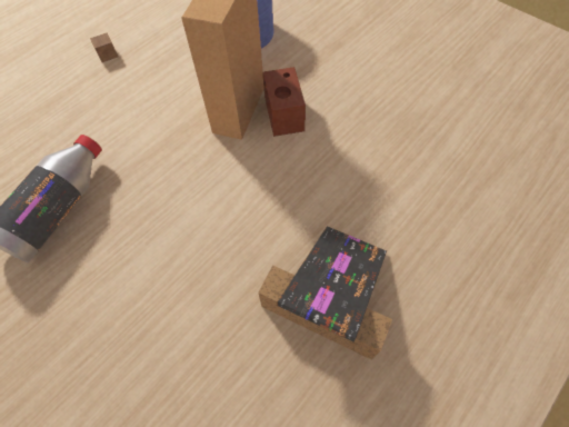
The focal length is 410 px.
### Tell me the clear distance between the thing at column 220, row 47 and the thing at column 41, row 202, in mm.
135

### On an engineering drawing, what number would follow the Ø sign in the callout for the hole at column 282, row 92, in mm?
21

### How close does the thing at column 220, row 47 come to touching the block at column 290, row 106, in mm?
7

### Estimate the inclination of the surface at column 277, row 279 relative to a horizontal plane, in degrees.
0

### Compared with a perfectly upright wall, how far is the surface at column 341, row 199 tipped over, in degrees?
90

